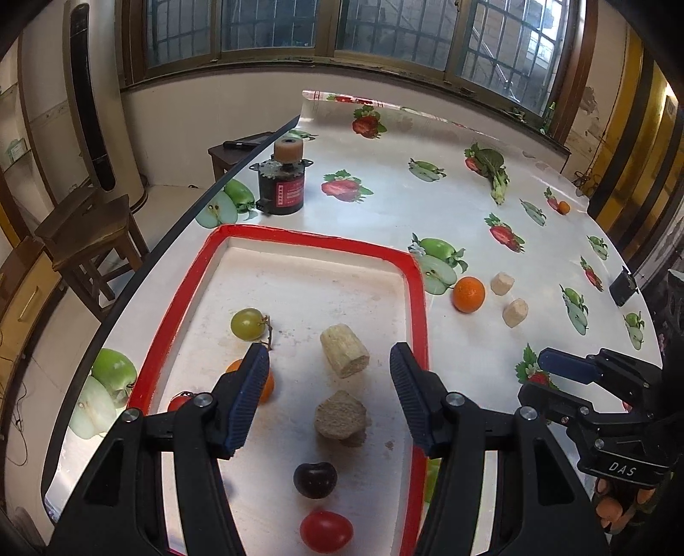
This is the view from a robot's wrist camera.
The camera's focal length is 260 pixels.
Q: Is it wrong to say that the dark cherry at [314, 479] sits left of the red cherry tomato at [176, 398] from the camera's point of view?
A: yes
Q: If this photo were printed on clear film and viewed from the back, would the red cherry tomato at [176, 398] be on the left or right of the tan chunk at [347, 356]?
A: right
